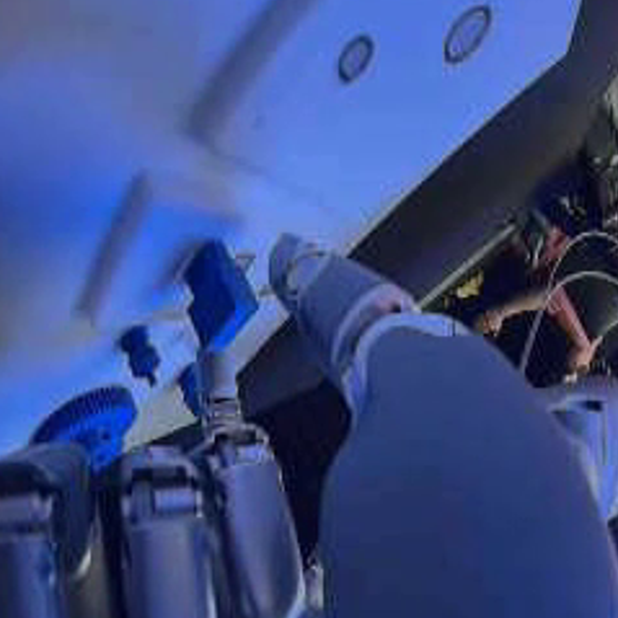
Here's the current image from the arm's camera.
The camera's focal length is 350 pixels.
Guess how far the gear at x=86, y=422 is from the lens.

roughly 14.6cm

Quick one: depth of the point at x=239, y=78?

roughly 8.4cm

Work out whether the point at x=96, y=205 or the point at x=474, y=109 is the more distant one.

the point at x=474, y=109

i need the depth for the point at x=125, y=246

roughly 9.7cm

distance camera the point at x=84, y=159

roughly 7.4cm

